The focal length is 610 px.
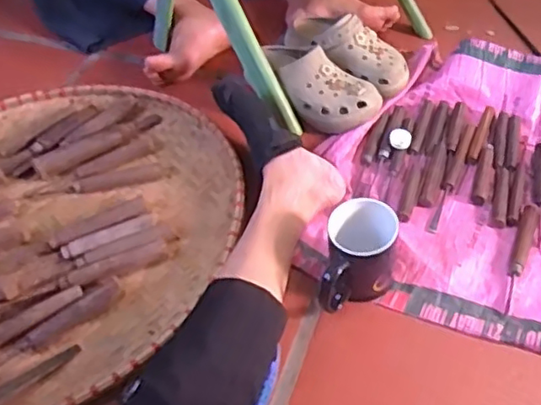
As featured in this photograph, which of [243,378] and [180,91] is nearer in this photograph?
[243,378]

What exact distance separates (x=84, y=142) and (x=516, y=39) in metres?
0.75

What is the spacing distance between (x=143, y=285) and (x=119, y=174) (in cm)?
18.6

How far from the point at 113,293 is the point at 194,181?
189 mm

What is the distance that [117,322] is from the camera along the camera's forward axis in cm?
75.3

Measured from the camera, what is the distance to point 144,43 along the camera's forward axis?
1126 mm

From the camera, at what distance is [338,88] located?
0.90 m

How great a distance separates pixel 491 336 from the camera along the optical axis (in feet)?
2.24

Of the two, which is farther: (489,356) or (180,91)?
(180,91)

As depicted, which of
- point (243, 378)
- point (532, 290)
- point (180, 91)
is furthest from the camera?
point (180, 91)

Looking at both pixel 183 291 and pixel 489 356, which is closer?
pixel 489 356

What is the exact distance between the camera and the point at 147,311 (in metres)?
0.76

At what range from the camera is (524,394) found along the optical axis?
635mm

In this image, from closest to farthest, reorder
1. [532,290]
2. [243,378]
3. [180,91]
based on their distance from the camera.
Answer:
[243,378] < [532,290] < [180,91]

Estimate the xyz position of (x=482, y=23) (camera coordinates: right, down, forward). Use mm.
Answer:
(403, -342, 1081)

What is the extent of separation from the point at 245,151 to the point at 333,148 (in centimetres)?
12.8

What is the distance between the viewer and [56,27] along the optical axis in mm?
1237

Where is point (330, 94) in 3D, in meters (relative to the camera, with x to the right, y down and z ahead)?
(0.090, -0.162, 0.899)

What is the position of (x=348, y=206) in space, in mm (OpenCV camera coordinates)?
(93, 4, 719)

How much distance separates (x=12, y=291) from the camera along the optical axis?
0.78m

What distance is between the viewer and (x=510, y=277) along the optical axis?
2.384 feet

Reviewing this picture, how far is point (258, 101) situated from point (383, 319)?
335 mm

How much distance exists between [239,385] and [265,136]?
318 mm
